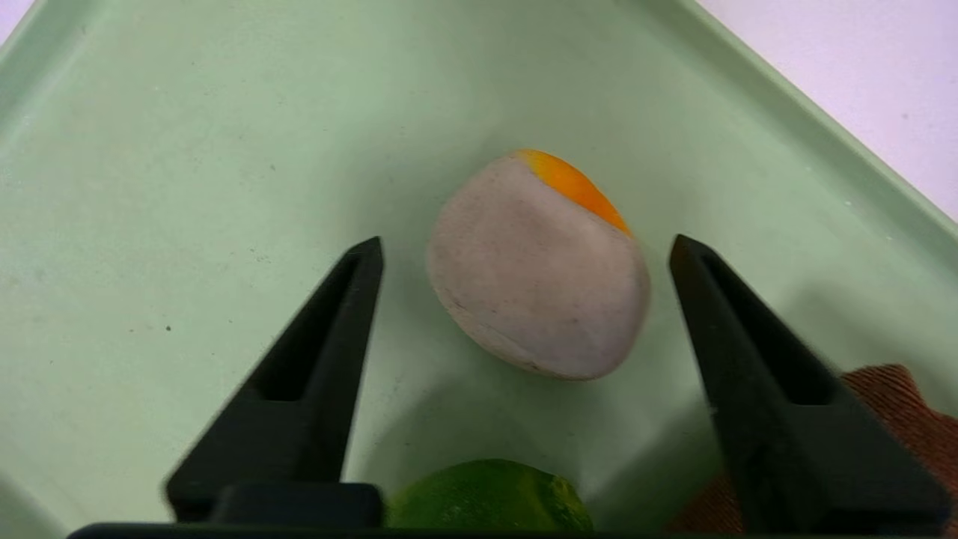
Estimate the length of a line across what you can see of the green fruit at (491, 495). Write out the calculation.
True size ≈ 4.9 cm
Opposite edges: (396, 495), (578, 495)
Size in the image = 578 − 396 = 182 px
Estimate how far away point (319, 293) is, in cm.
9.8
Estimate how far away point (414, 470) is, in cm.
15.8
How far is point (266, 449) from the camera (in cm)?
6.7
